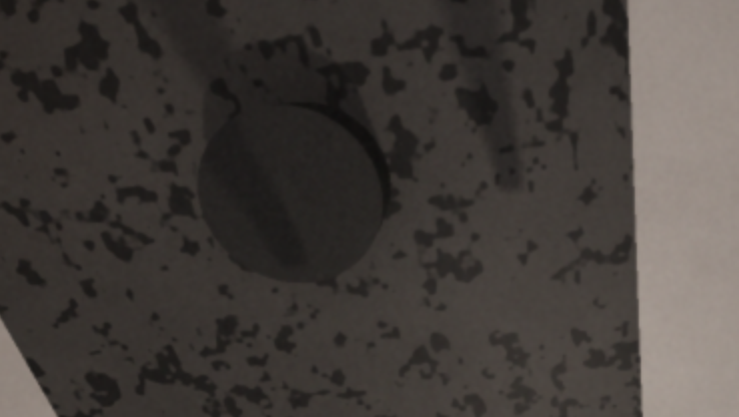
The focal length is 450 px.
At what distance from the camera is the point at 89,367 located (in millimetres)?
181

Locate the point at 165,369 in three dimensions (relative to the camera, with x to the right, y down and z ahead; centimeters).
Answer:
(-7.0, 6.0, 17.6)

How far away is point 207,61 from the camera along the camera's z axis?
144mm

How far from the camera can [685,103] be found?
12.2 centimetres

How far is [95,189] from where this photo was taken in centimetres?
16.1

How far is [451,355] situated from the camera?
0.512 feet

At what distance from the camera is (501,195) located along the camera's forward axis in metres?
0.138

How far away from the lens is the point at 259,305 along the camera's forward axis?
0.535 ft

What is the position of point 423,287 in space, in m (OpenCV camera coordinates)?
(0.020, 0.028, 0.151)

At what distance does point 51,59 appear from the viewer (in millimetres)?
152

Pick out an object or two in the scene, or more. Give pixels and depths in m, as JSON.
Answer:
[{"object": "cap", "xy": [295, 191], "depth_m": 0.128}]
